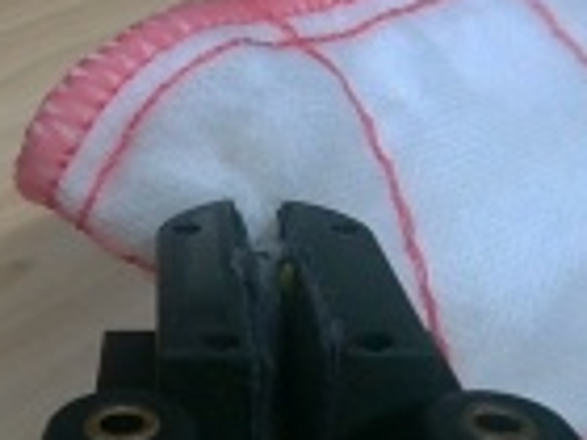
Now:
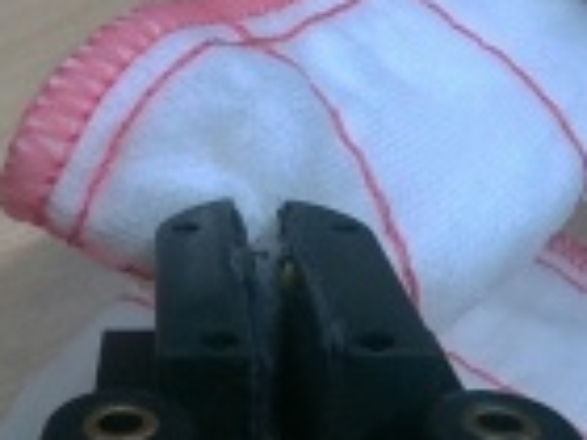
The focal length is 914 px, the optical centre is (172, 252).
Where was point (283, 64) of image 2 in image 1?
moved
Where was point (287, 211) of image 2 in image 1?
moved
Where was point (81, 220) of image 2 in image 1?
moved
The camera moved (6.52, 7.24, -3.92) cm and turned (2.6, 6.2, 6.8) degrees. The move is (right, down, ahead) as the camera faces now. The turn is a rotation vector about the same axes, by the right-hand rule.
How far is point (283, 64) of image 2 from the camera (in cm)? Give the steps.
In image 1: it moved, so can't triangulate
Depth by eye ≈ 10.8 cm
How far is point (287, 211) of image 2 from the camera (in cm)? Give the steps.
In image 1: it moved, so can't triangulate
Depth by eye ≈ 9.9 cm
